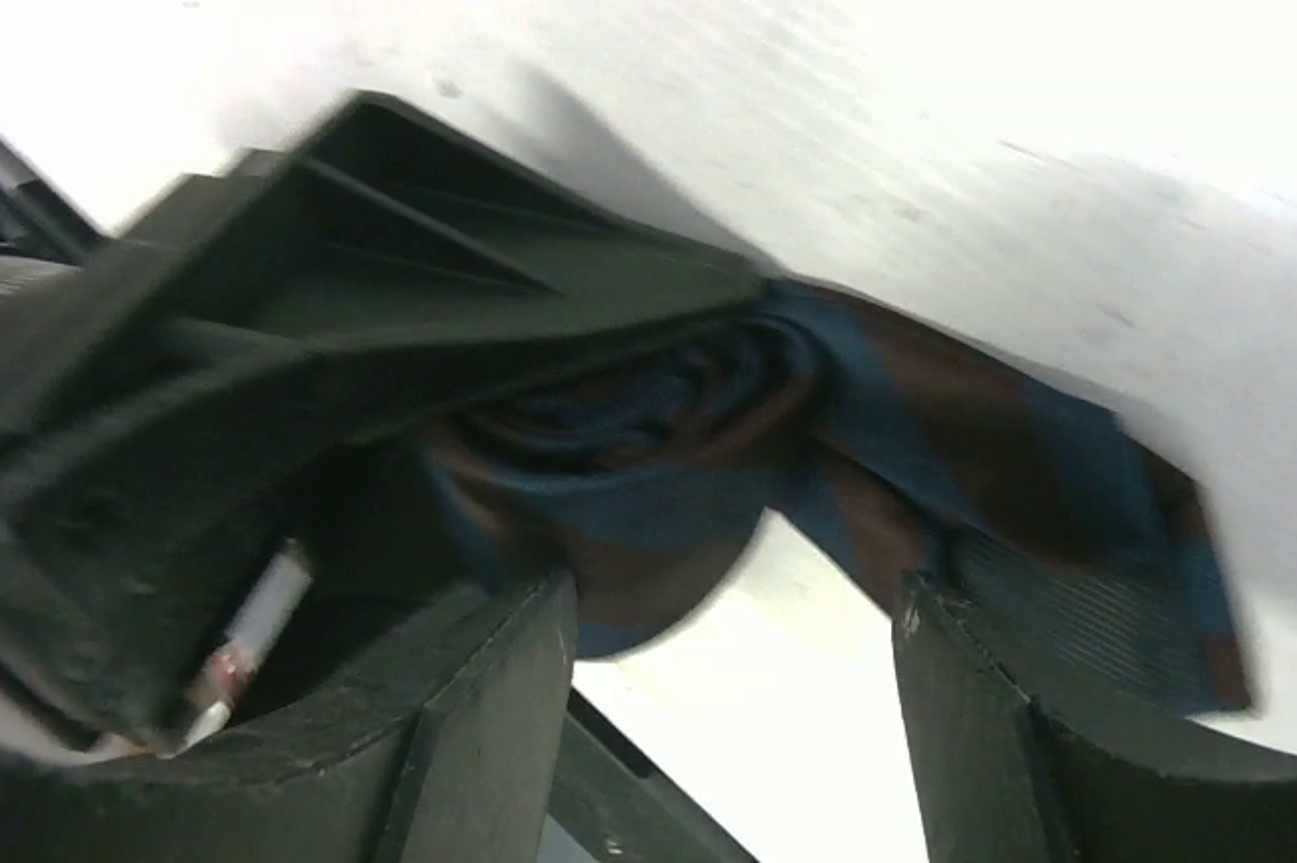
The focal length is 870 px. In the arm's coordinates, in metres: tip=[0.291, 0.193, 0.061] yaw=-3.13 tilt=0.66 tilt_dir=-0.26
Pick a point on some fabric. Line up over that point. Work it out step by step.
Fabric: at (834, 418)
Where the gripper would land: (859, 460)
Error right in the picture ≈ -0.006 m
Error up in the picture ≈ 0.008 m
Picture right, in the arm's axes = (cos(yaw), sin(yaw)) = (cos(-3.13), sin(-3.13)) = (-1.000, -0.012)
Picture up, in the arm's axes = (-sin(yaw), cos(yaw)) = (0.012, -1.000)
Move = error right × picture right + error up × picture up = -0.006 × (-1.000, -0.012) + 0.008 × (0.012, -1.000) = (0.006, -0.008) m
New position = tip + move = (0.291, 0.193) + (0.006, -0.008) = (0.297, 0.185) m
Length of the move = √(0.006² + (-0.008)²) = 0.010 m
Lined up already (within 0.02 m)? 0.010 < 0.02, so yes
